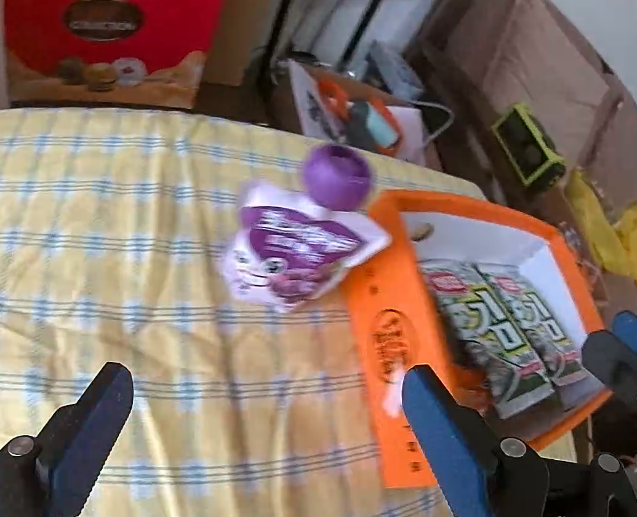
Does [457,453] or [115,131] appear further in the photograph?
[115,131]

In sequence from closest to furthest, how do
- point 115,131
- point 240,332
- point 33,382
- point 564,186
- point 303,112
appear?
1. point 33,382
2. point 240,332
3. point 115,131
4. point 303,112
5. point 564,186

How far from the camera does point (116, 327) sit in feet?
0.620

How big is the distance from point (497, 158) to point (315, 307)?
54.8 centimetres

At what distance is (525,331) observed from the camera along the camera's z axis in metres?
0.292

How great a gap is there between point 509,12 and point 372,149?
1.921 feet

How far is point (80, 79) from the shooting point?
446mm

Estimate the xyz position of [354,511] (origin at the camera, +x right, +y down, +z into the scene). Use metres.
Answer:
(0.027, 0.149, 0.189)

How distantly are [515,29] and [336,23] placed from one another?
1.580ft

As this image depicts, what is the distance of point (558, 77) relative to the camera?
795 mm

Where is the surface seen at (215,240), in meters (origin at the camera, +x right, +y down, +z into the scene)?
(-0.069, -0.013, 0.250)

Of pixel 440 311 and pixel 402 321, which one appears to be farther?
pixel 440 311

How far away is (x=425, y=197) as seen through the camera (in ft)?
0.836

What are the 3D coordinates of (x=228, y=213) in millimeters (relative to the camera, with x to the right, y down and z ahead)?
(-64, -33, 267)

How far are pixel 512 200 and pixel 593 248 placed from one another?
0.599 meters

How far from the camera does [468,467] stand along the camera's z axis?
0.226 ft

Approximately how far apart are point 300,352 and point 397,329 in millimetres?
63

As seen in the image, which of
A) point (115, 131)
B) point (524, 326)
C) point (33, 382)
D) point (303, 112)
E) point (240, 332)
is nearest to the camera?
point (33, 382)

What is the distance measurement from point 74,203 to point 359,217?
18.6 centimetres

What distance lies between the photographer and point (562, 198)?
89.2 centimetres

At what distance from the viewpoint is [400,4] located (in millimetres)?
897

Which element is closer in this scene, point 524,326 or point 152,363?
point 152,363

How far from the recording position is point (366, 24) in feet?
2.748
